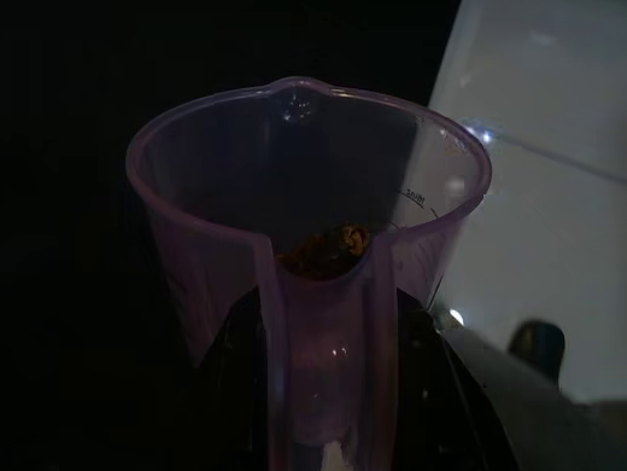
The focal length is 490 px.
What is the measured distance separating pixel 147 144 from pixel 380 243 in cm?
6.8

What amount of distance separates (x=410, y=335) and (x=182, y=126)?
92 millimetres

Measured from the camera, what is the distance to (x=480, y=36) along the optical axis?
2.130 ft

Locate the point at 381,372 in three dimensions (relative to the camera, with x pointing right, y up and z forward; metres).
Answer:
(0.011, -0.021, 0.076)

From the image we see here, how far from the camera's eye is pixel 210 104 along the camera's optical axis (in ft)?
0.48

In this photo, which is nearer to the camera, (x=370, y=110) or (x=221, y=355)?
(x=221, y=355)

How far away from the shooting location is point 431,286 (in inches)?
4.82

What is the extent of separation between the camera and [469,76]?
2.119 ft

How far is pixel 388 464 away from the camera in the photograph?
0.249ft

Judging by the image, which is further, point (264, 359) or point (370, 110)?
point (370, 110)

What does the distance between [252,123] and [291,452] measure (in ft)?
0.36

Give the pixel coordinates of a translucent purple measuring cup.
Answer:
(303, 193)

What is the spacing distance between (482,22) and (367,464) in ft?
2.25

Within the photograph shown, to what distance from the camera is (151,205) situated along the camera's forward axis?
0.10m

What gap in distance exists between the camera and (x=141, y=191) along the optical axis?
0.11 m

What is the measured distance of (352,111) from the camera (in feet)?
0.52

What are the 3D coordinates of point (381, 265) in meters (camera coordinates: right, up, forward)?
(0.012, -0.005, 0.085)
